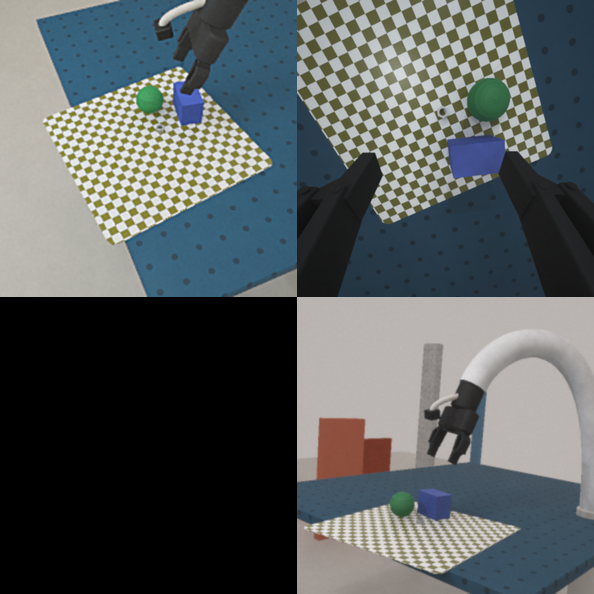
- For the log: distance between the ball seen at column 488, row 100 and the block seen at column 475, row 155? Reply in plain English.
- I get 0.082 meters.
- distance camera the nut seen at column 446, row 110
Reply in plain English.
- The depth is 0.251 meters.
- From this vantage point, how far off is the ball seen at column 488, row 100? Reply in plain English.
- Somewhere near 0.198 meters.
